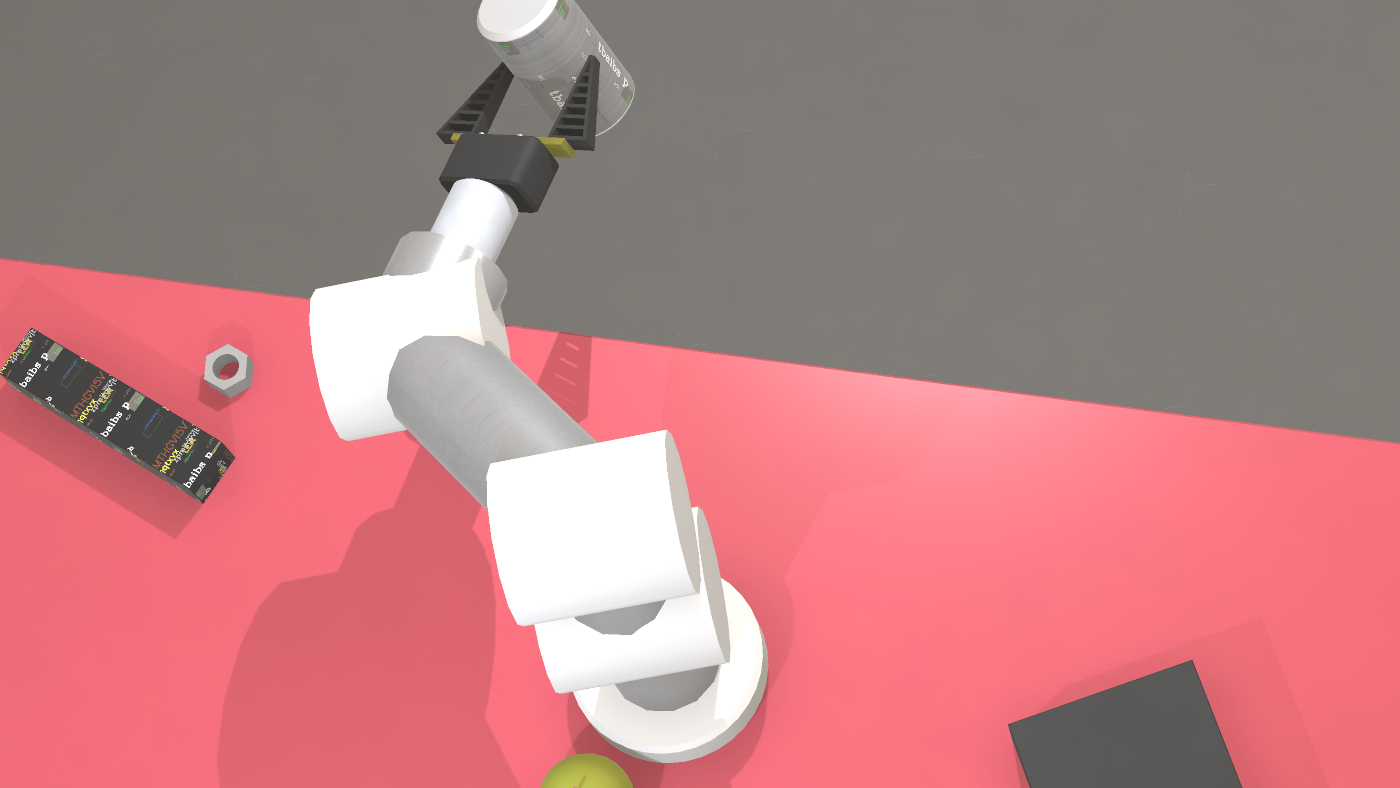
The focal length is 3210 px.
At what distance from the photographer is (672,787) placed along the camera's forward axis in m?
2.252

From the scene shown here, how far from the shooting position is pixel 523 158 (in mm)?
2211

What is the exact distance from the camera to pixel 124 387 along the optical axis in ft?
7.838

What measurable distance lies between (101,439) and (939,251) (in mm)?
1051

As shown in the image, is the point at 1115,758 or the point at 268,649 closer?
the point at 1115,758

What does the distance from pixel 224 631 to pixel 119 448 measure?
0.161 metres

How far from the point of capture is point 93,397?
7.842 feet

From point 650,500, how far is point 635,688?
24.9 cm

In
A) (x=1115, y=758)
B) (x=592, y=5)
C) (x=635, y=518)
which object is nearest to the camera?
(x=635, y=518)

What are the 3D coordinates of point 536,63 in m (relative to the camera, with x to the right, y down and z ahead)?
(-0.114, -0.231, 2.244)

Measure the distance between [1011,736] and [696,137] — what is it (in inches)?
46.73

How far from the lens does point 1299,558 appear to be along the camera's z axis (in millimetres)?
2237

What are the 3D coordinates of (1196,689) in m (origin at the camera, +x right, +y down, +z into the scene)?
(0.336, 0.200, 2.175)

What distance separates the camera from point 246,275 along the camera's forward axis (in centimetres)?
329.4

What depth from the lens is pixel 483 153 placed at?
2.232 m

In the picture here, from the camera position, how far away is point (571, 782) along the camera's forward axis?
220.1 centimetres

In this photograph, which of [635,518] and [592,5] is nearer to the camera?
[635,518]
